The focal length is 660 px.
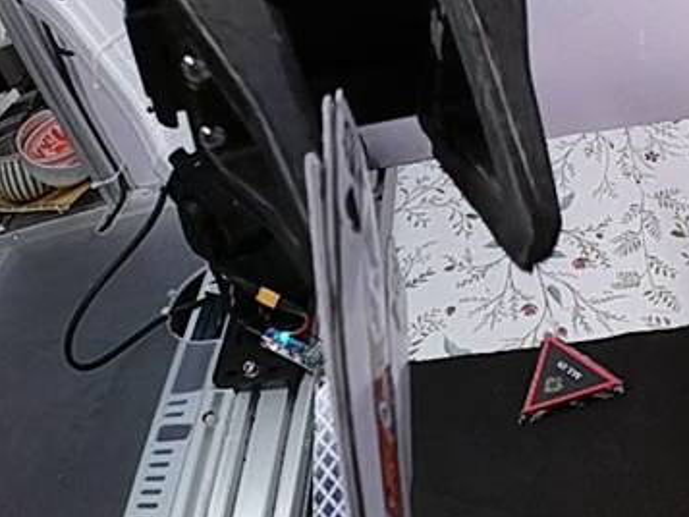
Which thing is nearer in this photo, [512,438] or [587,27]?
[512,438]

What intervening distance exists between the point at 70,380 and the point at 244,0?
50.5 centimetres

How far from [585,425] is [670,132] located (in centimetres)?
31.6

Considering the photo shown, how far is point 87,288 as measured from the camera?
0.64 m

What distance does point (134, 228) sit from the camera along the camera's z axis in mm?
698

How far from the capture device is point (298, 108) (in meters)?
0.11

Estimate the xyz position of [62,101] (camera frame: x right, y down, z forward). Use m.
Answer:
(-0.316, -0.175, 0.677)

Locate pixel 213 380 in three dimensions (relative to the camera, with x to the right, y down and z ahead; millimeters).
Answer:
(-98, 90, 478)

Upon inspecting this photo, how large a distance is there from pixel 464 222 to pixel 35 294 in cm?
46.5

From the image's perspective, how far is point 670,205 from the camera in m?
0.47

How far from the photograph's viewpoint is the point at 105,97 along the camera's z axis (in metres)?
0.68

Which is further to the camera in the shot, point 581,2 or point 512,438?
point 581,2

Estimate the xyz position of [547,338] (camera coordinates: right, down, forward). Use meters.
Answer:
(0.129, 0.051, 0.405)

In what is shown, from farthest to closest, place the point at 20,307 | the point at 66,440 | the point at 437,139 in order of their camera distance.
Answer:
the point at 20,307 > the point at 66,440 > the point at 437,139

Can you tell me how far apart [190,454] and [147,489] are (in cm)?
4.0

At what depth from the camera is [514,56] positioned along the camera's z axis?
119 millimetres

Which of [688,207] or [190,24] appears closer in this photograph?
[190,24]

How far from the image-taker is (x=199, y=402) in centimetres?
47.6

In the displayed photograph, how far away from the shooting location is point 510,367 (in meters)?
0.41

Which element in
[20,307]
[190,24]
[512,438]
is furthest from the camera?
[20,307]

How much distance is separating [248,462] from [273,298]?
12.6cm

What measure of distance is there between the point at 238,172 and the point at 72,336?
50.5 cm

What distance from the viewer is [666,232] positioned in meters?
0.45
